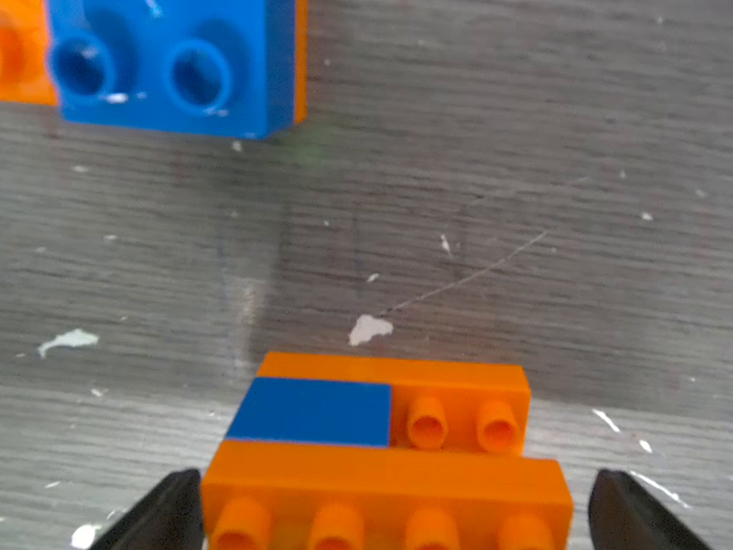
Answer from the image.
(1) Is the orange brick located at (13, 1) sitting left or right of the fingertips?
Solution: From the hand's current position, the orange brick located at (13, 1) is to the left.
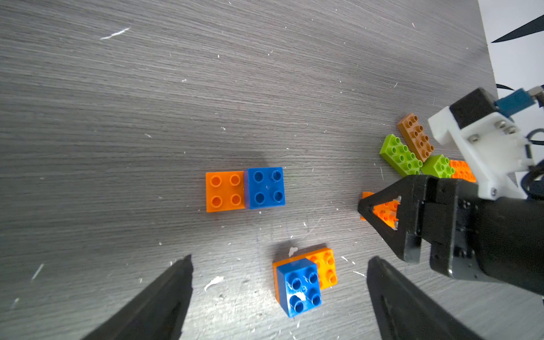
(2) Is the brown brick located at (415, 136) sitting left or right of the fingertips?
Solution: From the hand's current position, the brown brick located at (415, 136) is to the right.
